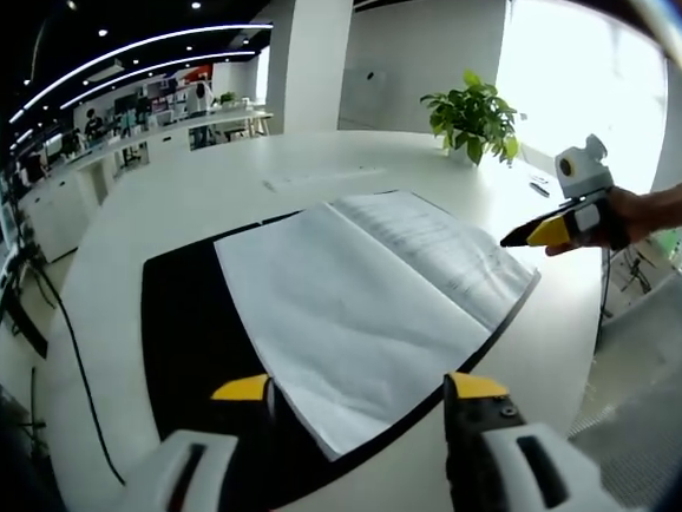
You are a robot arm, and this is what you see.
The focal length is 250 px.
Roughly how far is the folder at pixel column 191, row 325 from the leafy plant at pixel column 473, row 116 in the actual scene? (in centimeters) roughly 92.2 cm
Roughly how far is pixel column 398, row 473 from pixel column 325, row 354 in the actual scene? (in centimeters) roughly 11.1 cm
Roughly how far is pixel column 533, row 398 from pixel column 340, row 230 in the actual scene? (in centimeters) roughly 30.0 cm
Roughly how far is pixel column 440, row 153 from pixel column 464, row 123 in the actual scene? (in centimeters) roughly 20.8 cm
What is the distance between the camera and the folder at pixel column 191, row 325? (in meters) roughly 0.200 m
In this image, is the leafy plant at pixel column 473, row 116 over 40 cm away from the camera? yes
